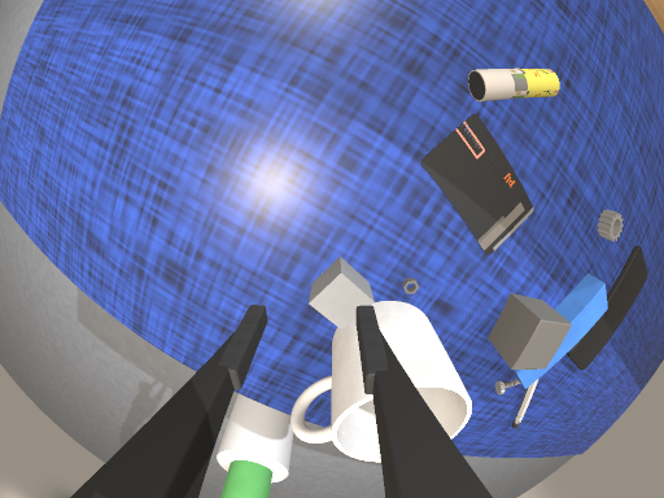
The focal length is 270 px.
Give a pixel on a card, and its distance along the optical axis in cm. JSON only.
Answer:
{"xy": [479, 183], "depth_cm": 15.7}

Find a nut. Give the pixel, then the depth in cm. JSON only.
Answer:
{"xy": [410, 289], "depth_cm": 17.9}

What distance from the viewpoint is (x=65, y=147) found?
144 millimetres

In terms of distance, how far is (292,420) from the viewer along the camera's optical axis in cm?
15.7

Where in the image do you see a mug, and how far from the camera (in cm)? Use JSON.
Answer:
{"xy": [349, 387], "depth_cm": 12.6}

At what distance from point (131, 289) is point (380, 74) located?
24.9 centimetres

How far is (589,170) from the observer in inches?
5.90

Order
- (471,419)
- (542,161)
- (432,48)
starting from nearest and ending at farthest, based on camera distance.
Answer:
(432,48), (542,161), (471,419)

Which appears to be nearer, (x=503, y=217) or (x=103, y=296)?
(x=503, y=217)

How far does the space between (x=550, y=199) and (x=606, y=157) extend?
0.093 meters

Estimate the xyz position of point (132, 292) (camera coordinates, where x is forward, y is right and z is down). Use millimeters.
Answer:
(186, -170, 37)

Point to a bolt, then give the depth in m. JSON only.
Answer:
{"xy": [501, 387], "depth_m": 0.204}

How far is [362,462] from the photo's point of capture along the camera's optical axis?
139.0 cm

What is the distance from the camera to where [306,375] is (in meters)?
0.207

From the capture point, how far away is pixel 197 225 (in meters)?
0.168

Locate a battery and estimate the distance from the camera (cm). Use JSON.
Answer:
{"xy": [512, 83], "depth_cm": 11.7}

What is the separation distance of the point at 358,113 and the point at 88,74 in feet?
0.757

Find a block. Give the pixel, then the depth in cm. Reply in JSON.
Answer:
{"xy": [340, 293], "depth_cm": 15.2}

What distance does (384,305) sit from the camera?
0.179 m

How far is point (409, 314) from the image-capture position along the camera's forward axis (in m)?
0.169

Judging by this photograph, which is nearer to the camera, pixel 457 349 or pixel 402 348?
pixel 402 348

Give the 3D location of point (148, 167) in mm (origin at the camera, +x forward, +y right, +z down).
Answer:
(155, -130, -57)

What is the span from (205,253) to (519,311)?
9.22 inches
